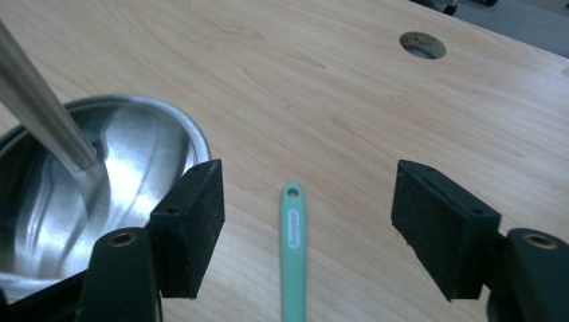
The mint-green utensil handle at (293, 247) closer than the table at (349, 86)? Yes
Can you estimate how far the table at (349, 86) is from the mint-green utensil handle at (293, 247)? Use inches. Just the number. 6.2
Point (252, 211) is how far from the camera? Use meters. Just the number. 0.182
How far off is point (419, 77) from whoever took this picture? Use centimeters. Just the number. 27.7
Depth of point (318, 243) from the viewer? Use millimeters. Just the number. 174
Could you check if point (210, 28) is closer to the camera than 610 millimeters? Yes
